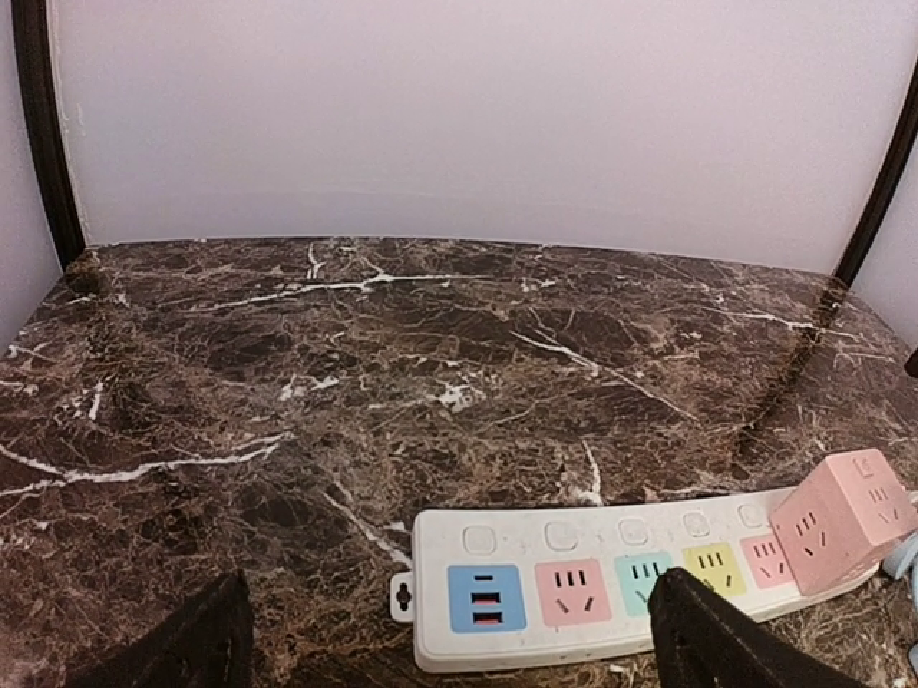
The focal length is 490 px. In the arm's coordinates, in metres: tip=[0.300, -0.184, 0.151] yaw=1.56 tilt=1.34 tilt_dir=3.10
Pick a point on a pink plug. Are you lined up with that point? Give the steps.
Pink plug: at (849, 515)
Going straight down, the gripper lands: below the image
Offset right in the image: about 0.207 m
Offset up in the image: about 0.050 m
Image right, in the arm's axes = (cos(yaw), sin(yaw)) = (cos(1.56), sin(1.56)) = (0.011, 1.000)
Image up, in the arm's axes = (-sin(yaw), cos(yaw)) = (-1.000, 0.011)
Move = offset right * image right + offset up * image up = 0.207 * (0.011, 1.000) + 0.050 * (-1.000, 0.011) = (-0.048, 0.208) m
Goal = tip + move = (0.300, -0.184) + (-0.048, 0.208) = (0.252, 0.024) m
Distance to move = sqrt((-0.048)^2 + 0.208^2) = 0.213 m
Lined up (within 0.02 m)? 0.213 >= 0.02, so no
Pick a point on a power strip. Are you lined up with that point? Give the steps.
Power strip: at (521, 588)
Going straight down, the gripper lands: below the image
Offset right in the image: about 0.045 m
Offset up in the image: about 0.056 m
Image right, in the arm's axes = (cos(yaw), sin(yaw)) = (cos(1.56), sin(1.56)) = (0.011, 1.000)
Image up, in the arm's axes = (-sin(yaw), cos(yaw)) = (-1.000, 0.011)
Move = offset right * image right + offset up * image up = 0.045 * (0.011, 1.000) + 0.056 * (-1.000, 0.011) = (-0.056, 0.046) m
Goal = tip + move = (0.300, -0.184) + (-0.056, 0.046) = (0.244, -0.138) m
Distance to move = sqrt((-0.056)^2 + 0.046^2) = 0.072 m
Lined up (within 0.02 m)? 0.072 >= 0.02, so no
